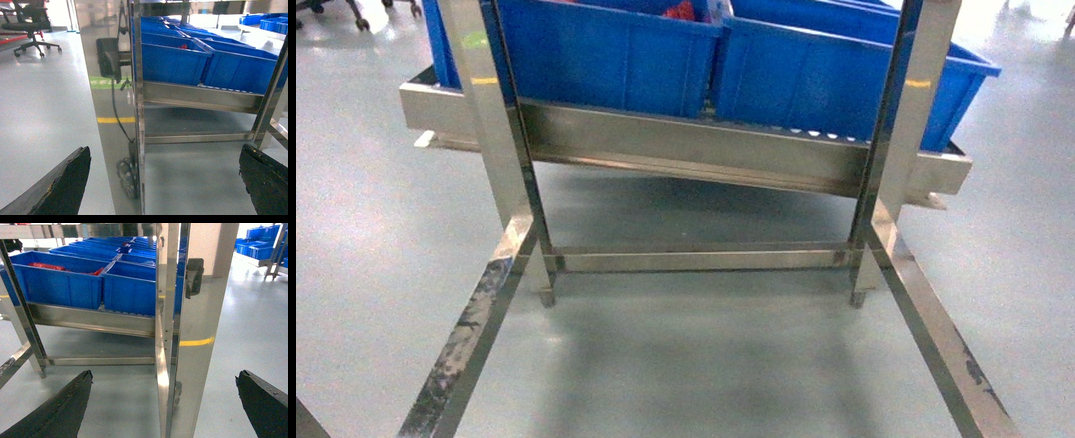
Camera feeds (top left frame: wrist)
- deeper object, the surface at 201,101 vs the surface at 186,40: the surface at 186,40
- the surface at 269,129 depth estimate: 77.8 centimeters
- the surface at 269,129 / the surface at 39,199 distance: 91.6 centimeters
